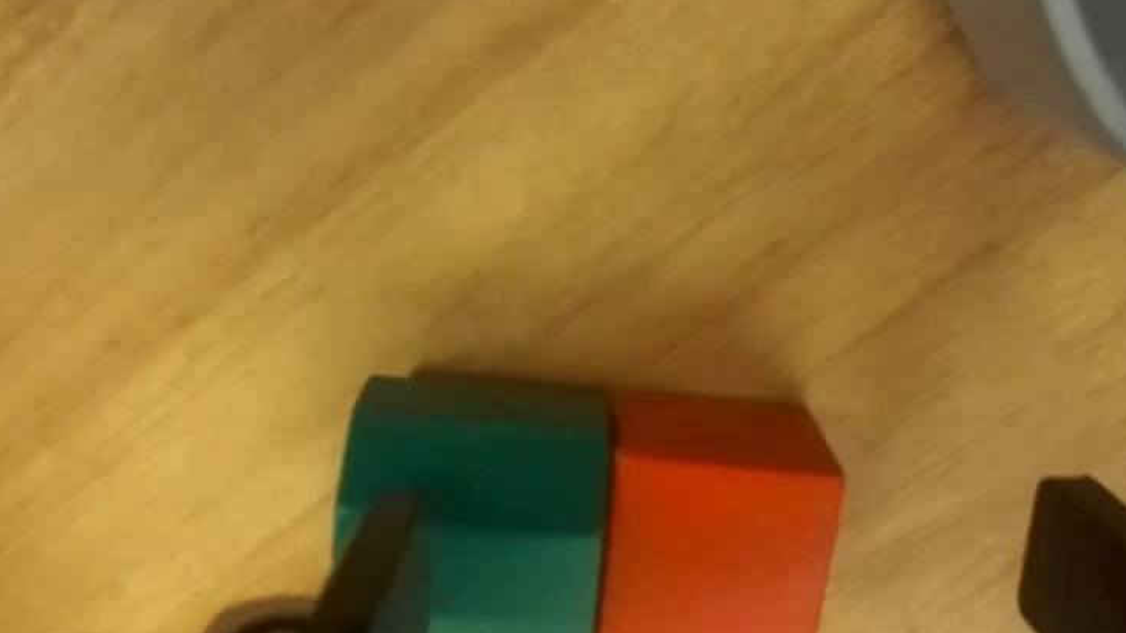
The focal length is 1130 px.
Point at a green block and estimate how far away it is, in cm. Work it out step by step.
Pixel: (494, 444)
Edges: (339, 499), (606, 525)
Span in the image = √((606 − 339)² + (525 − 499)²) = 268 px
Real span ≈ 3.7 cm
Depth = focal length × real span / span in the image = 1130 × 3.7 / 268 = 15.6 cm
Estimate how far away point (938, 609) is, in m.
0.195
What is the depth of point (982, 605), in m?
0.194
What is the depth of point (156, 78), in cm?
17.5
